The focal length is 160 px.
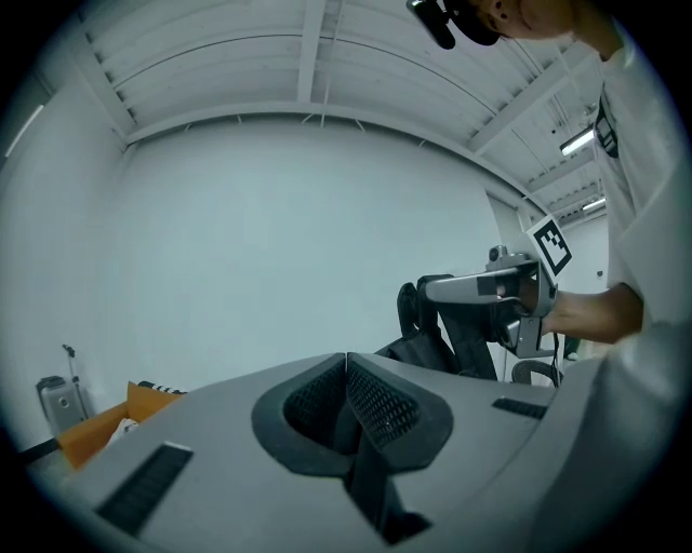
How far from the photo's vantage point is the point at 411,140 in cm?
153.7

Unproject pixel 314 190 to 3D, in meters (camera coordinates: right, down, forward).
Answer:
(-0.248, -0.633, 1.123)

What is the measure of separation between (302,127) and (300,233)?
3.816 ft

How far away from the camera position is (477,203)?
1.61 m

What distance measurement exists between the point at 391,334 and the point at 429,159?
1.93 metres

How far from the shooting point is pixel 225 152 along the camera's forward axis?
1.00 meters

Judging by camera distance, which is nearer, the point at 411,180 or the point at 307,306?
the point at 307,306

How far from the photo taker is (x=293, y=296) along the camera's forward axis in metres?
0.96

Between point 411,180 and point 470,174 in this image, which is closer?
point 411,180

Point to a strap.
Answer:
(368, 487)

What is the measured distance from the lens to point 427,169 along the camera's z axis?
148.3cm

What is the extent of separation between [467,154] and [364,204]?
179.3 cm

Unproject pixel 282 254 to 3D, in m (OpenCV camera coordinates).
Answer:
(-0.410, -0.135, 0.991)

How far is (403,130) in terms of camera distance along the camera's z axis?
134.0 centimetres

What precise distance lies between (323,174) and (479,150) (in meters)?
2.08

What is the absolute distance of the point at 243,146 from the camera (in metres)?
1.06

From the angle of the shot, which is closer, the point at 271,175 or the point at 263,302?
the point at 263,302

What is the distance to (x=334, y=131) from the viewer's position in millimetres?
1296
